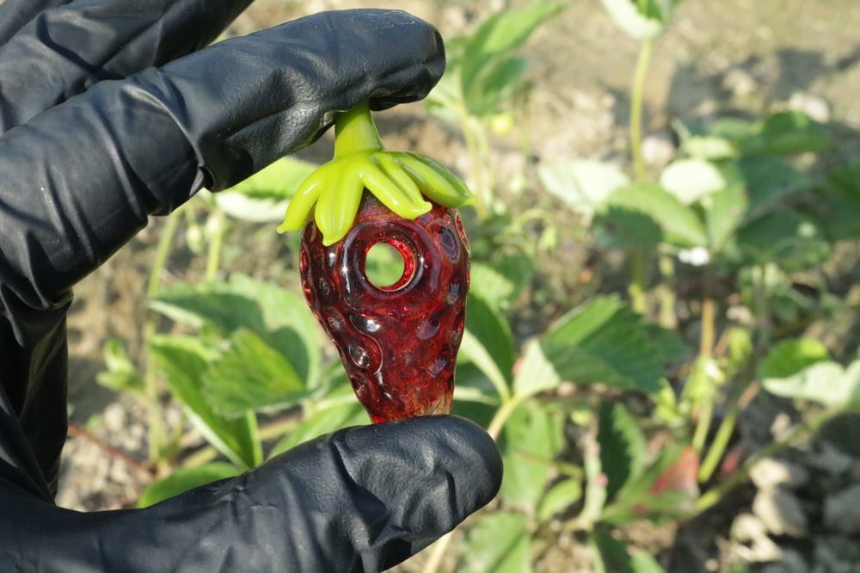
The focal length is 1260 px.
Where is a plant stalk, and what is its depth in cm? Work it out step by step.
Pixel: (149, 334)
Opposite edges: (151, 463), (167, 218)
Size in pixels = √((167 - 151)² + (463 - 218)²) = 246 px
Real size ≈ 7.0 cm
Depth = focal length × real size / size in pixels = 1260 × 7.0 / 246 = 35.9 cm
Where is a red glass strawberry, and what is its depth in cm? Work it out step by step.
Pixel: (397, 312)
Opposite edges: (356, 108), (413, 415)
Size in pixels = √((413 - 356)² + (415 - 108)²) = 312 px
Real size ≈ 5.3 cm
Depth = focal length × real size / size in pixels = 1260 × 5.3 / 312 = 21.4 cm
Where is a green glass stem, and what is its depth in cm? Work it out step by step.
Pixel: (356, 132)
Opposite edges: (344, 157), (366, 101)
Size in pixels = √((366 - 344)² + (157 - 101)²) = 60 px
Real size ≈ 1.0 cm
Depth = focal length × real size / size in pixels = 1260 × 1.0 / 60 = 21.0 cm
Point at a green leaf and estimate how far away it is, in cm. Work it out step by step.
Pixel: (250, 315)
Opposite edges: (164, 289), (319, 341)
Size in pixels = √((319 - 164)² + (341 - 289)²) = 163 px
Real size ≈ 4.2 cm
Depth = focal length × real size / size in pixels = 1260 × 4.2 / 163 = 32.5 cm
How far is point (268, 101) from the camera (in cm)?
22.1
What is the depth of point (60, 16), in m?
0.239
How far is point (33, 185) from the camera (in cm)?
21.2
